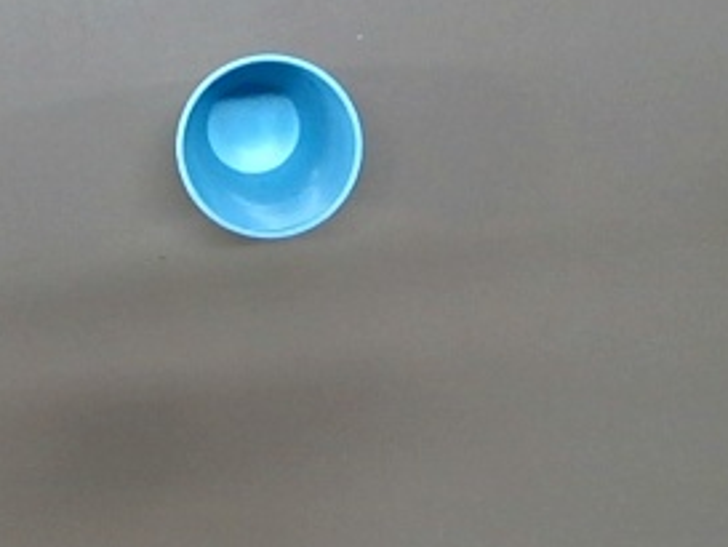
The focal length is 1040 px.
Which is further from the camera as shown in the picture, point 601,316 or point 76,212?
point 601,316

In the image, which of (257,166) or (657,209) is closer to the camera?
(257,166)

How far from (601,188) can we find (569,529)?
19.4 centimetres

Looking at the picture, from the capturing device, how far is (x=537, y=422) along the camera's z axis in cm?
59.4

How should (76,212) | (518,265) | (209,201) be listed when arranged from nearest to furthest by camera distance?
(209,201), (76,212), (518,265)

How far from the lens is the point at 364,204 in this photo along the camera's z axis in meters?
0.548

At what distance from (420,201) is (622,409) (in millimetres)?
165

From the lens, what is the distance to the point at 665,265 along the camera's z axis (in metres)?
0.586

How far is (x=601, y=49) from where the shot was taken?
550 millimetres

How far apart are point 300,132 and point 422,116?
0.216 ft

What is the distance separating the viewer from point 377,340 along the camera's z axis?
1.860 ft

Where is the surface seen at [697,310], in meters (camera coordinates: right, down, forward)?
(0.179, 0.019, 0.595)

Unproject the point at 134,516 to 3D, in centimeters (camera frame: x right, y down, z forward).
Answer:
(-12.6, 13.3, 56.5)

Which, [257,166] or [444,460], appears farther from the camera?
[444,460]

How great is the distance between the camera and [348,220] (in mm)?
549

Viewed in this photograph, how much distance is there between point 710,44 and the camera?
0.560 m

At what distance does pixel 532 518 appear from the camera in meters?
0.606

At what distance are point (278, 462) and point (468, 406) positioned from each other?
0.354 ft

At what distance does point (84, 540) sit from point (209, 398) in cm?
10.6

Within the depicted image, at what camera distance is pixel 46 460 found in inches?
21.62

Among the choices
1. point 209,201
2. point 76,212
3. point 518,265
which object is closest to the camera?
point 209,201

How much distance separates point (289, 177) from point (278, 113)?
3.3 centimetres

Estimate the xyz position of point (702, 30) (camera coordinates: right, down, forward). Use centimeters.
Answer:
(17.4, -12.7, 55.8)
